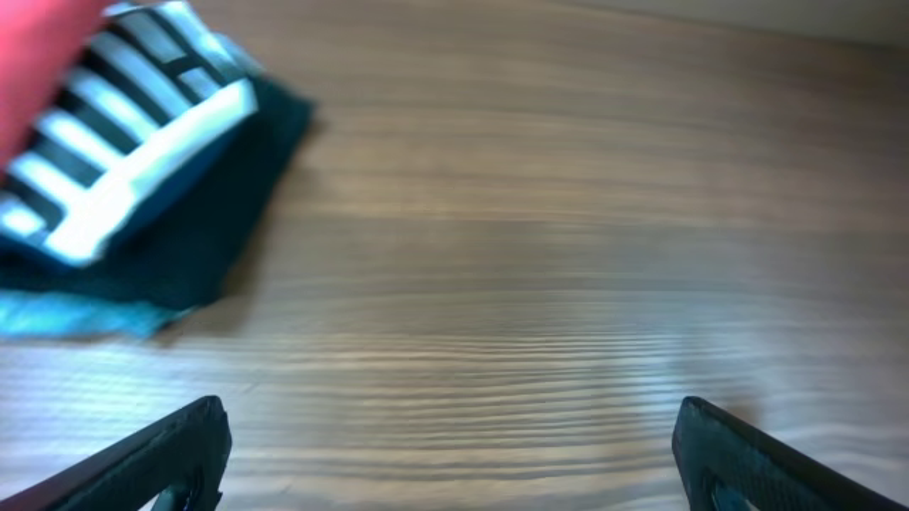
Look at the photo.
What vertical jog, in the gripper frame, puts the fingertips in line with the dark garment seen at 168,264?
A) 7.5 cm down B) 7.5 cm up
A
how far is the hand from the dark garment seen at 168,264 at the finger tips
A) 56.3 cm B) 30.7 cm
B
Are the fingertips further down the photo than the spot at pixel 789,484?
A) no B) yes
A
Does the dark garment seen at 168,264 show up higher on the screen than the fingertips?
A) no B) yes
B
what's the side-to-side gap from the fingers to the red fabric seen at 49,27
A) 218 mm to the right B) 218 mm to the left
B
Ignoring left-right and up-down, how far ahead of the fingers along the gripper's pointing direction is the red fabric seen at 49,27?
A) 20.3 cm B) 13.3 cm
A
